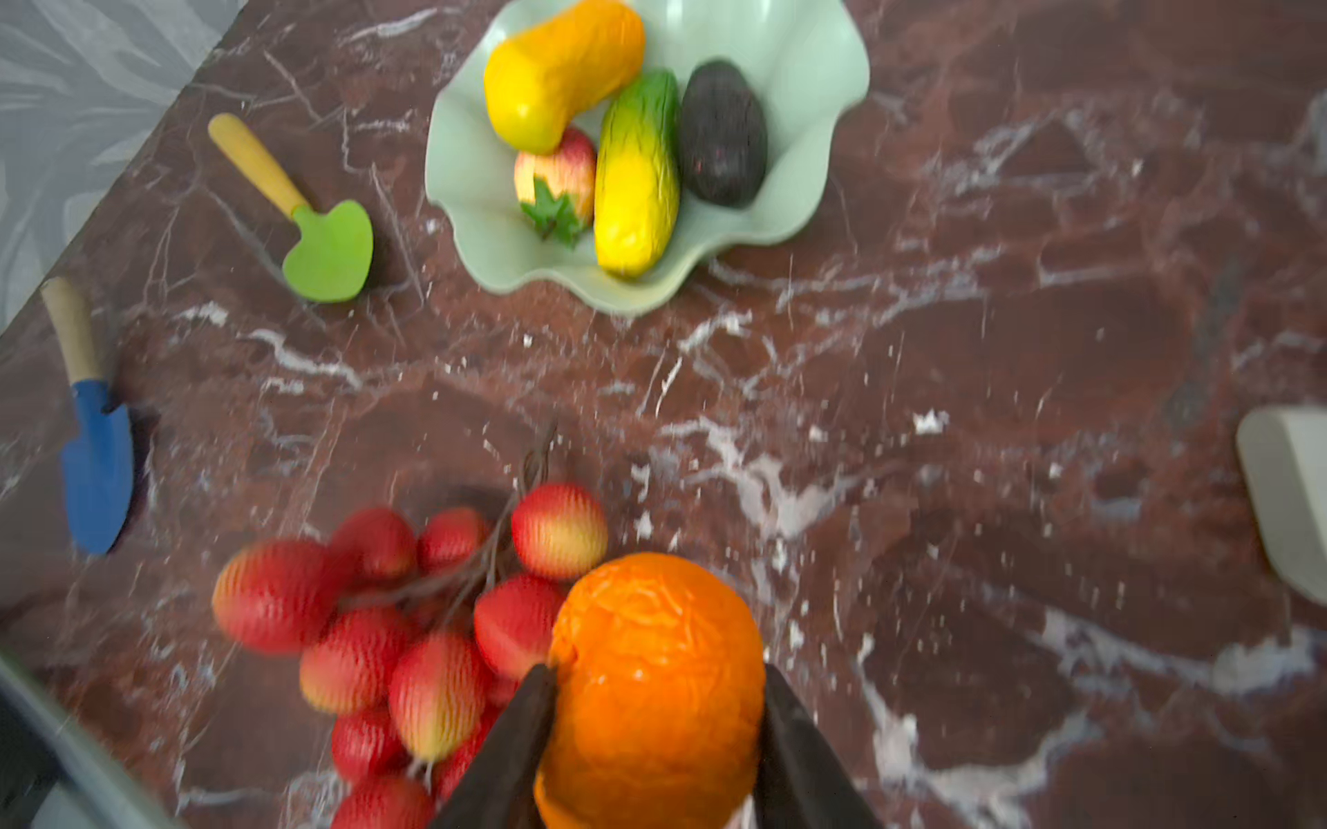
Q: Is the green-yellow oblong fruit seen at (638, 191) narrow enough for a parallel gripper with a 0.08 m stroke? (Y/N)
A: Y
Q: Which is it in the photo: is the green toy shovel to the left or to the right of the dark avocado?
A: left
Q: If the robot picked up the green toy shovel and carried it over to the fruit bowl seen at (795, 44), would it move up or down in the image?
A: up
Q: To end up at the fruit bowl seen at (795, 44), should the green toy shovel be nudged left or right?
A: right
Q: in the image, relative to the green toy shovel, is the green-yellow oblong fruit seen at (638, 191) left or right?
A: right
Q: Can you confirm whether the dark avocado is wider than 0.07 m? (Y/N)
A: N
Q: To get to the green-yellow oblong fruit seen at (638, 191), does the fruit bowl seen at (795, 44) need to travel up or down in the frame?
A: down
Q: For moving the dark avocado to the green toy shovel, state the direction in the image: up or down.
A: down
